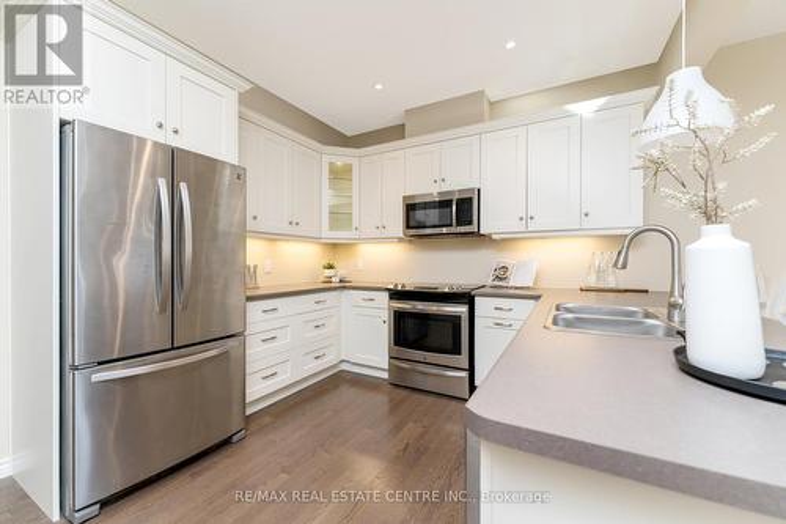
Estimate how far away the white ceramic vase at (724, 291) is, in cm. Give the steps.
Endpoints: (715, 224), (727, 376)
True span ≈ 31.3 cm
Apparent span = √((727 - 715)² + (376 - 224)²) = 152 px
Focal length ≈ 330 px
Distance from the camera = focal length × true span / apparent span = 330 × 31.3 / 152 = 68.0 cm
